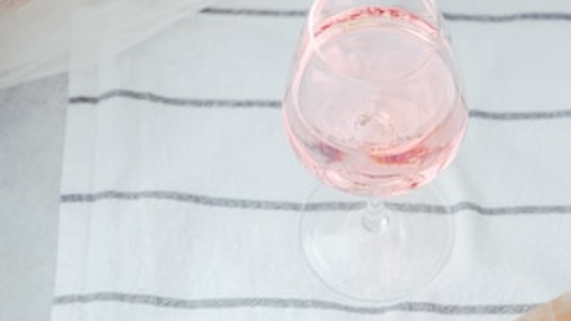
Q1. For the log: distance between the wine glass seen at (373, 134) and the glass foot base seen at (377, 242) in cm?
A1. 14.0 cm

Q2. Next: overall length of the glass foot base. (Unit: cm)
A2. 7.7 cm

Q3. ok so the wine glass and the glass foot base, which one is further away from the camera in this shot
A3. the glass foot base

